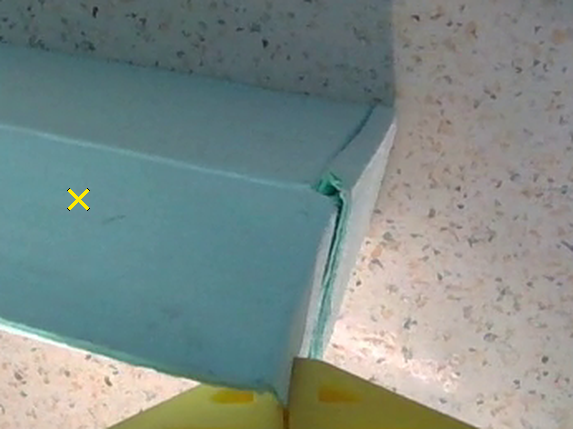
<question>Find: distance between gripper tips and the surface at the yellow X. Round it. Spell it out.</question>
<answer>Four centimetres</answer>
